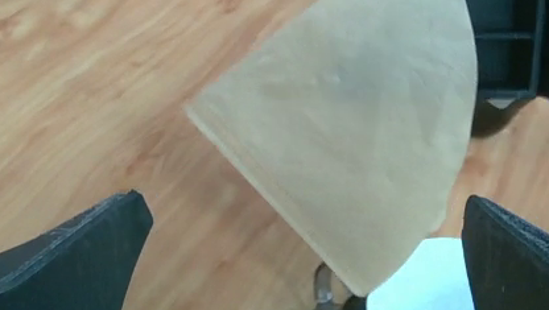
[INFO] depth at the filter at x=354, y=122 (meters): 0.223
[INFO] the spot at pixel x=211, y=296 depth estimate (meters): 0.470
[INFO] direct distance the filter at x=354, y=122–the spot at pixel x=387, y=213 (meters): 0.040
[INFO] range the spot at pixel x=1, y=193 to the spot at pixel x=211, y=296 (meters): 0.186
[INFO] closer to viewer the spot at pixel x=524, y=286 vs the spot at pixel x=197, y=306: spot at pixel x=524, y=286
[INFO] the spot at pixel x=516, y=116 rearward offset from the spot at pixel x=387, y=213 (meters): 0.421
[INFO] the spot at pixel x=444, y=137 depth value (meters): 0.221
